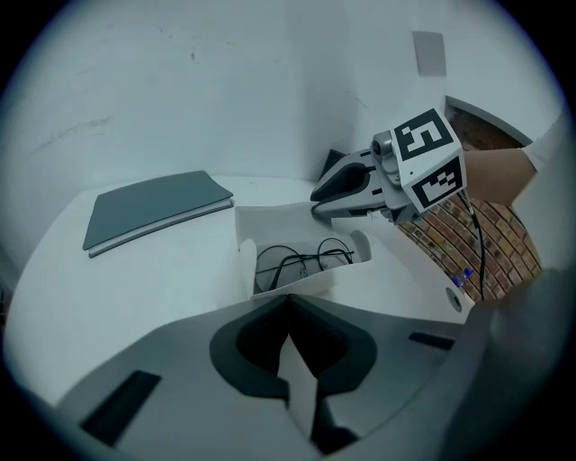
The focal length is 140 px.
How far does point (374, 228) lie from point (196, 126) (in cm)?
47.8

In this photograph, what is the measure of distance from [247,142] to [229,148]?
0.147 ft

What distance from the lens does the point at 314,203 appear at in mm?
207

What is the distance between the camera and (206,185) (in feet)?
0.718

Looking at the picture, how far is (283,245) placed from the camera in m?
0.172

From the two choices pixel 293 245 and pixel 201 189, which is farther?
pixel 201 189

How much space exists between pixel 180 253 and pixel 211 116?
0.920 ft

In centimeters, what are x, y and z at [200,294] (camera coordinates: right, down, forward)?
(-8.0, 5.8, 10.3)

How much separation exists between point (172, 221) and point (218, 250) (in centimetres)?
7.8

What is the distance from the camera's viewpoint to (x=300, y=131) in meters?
0.325

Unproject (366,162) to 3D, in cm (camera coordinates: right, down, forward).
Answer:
(10.6, -9.2, 16.0)

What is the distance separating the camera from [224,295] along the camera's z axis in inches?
4.32

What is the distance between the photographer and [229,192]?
0.215m

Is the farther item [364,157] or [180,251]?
[364,157]

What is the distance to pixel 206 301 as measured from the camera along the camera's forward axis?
0.101 meters

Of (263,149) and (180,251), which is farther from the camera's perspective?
(263,149)

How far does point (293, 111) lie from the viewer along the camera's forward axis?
0.924 ft
